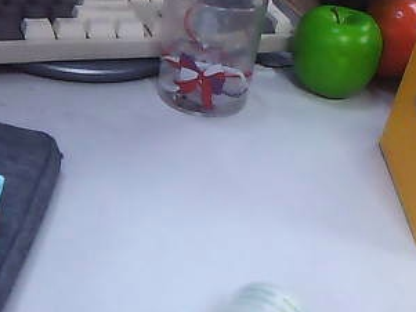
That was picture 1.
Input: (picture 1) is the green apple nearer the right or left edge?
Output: right
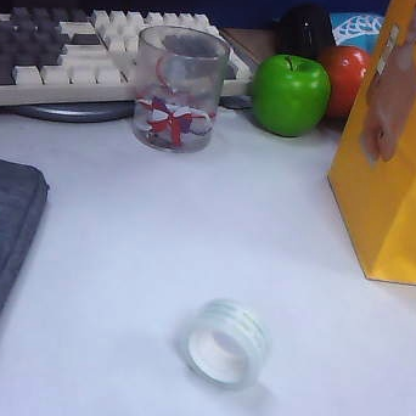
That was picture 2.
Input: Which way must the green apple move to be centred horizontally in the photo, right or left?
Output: left
